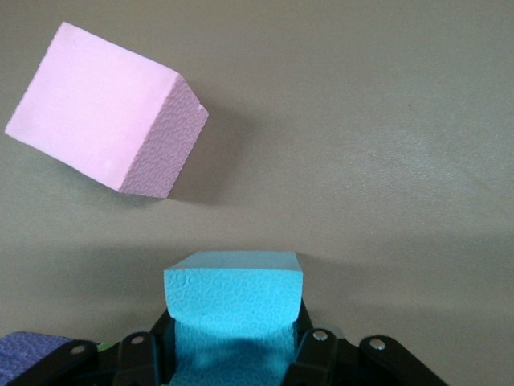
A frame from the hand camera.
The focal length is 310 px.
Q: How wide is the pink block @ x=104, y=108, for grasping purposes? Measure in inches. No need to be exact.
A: To fit around the pink block @ x=104, y=108, the fingers should spread 2 in.
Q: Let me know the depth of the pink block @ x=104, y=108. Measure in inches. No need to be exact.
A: The pink block @ x=104, y=108 has a depth from the camera of 5 in.
